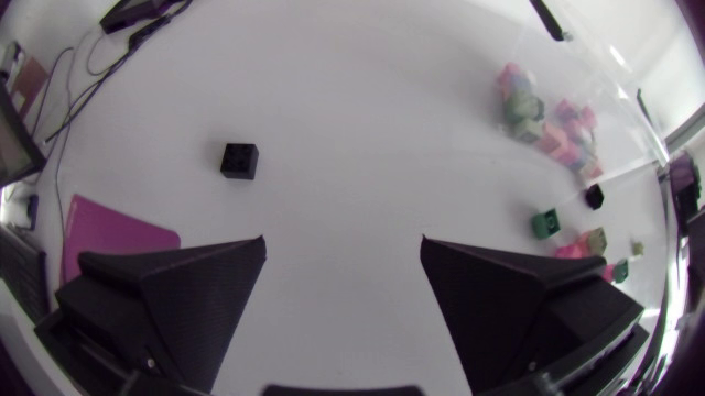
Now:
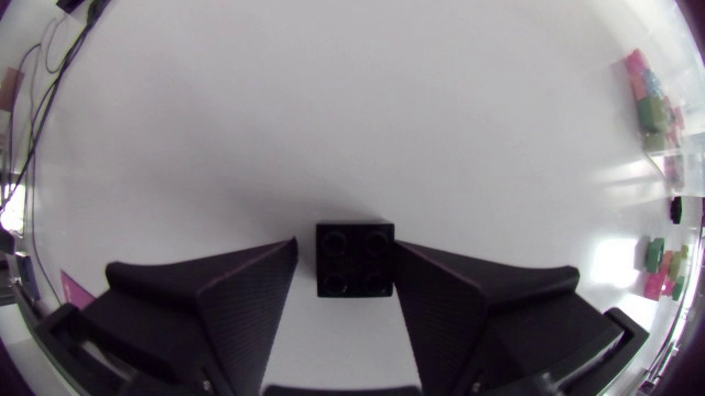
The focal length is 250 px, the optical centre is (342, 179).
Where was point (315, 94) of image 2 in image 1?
[243, 105]
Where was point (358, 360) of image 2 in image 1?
[236, 227]
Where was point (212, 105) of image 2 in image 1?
[200, 107]
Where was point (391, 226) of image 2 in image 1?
[255, 146]
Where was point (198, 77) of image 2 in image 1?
[197, 95]
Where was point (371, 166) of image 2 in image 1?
[258, 132]
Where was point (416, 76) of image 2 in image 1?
[288, 98]
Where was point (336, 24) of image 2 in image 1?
[260, 76]
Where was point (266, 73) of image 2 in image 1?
[226, 96]
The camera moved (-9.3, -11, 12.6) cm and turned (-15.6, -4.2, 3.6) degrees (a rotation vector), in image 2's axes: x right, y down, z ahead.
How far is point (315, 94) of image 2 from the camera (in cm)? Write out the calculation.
In image 1: (243, 105)
Lens distortion: too large to triangulate
Estimated depth ~ 12.4 cm
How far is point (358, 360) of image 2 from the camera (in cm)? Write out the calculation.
In image 1: (236, 227)
Lens distortion: too large to triangulate
Estimated depth ~ 11.1 cm
